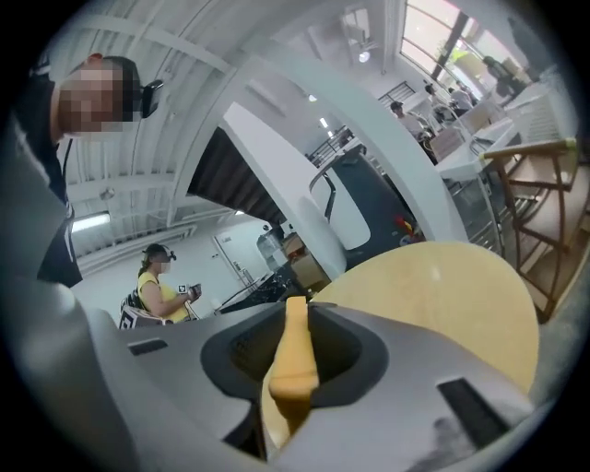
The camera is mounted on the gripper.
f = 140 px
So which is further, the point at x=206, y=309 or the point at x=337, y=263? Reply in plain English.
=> The point at x=206, y=309 lies farther out.
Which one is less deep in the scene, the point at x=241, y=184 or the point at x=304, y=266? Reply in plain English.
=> The point at x=304, y=266 sits closer.
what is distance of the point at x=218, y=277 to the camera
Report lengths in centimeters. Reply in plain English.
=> Estimated at 299 cm.
